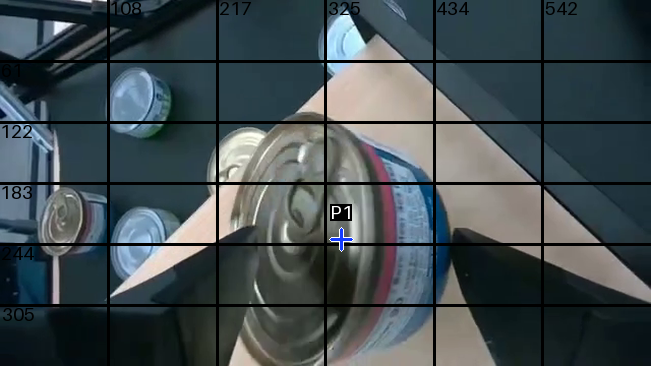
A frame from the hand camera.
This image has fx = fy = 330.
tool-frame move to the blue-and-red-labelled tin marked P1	left: 0.7 centimeters, up: 1.1 centimeters, back: 1.8 centimeters
